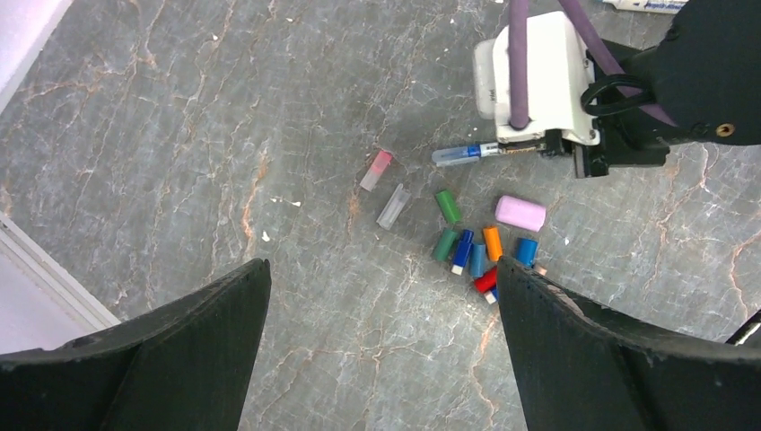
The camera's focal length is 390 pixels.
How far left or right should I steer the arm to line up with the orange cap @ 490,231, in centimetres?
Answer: Right by 9.7 cm.
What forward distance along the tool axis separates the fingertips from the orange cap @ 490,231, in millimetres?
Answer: About 131 mm.
